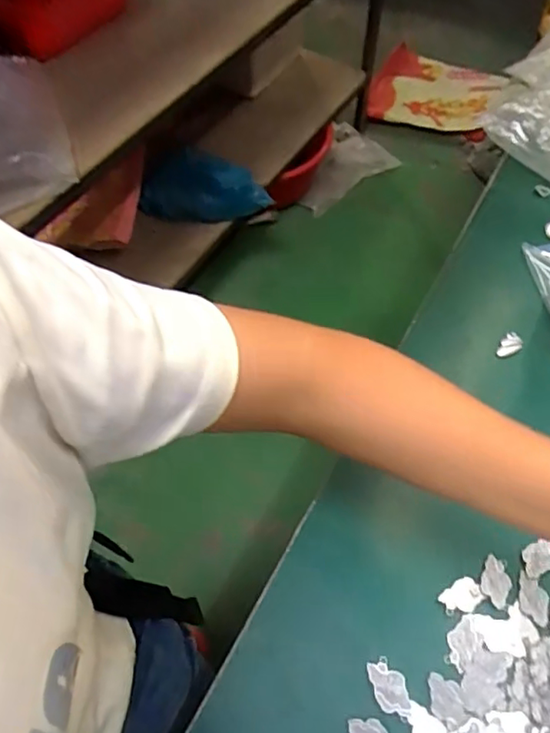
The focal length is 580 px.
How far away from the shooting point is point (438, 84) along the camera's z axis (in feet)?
5.600

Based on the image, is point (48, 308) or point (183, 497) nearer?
point (48, 308)

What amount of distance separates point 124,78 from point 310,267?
90.3 cm

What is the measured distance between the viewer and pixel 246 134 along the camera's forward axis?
51.91 inches

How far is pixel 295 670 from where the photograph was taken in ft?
1.346

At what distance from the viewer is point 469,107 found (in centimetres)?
170.6

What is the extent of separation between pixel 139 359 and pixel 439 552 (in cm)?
30.0

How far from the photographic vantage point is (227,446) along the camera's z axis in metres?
1.174

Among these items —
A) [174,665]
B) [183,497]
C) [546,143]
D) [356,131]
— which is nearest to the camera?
[174,665]

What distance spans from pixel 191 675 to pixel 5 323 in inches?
17.05

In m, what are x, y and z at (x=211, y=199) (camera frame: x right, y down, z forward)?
(-0.133, -0.352, 1.228)

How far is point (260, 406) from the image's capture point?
0.348 meters

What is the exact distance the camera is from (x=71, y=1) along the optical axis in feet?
2.964

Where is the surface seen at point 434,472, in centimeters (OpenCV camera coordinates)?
(8.6, 5.8, 31.6)

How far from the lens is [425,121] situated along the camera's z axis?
1721 millimetres

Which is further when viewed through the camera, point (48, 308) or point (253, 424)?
point (253, 424)

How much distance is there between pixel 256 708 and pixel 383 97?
5.741 feet

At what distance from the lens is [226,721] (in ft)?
1.300

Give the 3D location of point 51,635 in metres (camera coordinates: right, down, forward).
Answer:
(-0.099, 0.119, 0.258)

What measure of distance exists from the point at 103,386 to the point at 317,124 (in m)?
1.138

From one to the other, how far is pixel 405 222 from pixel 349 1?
0.643 meters

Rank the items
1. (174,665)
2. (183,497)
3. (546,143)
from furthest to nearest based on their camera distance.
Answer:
(183,497) → (546,143) → (174,665)

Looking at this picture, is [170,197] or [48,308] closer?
[48,308]
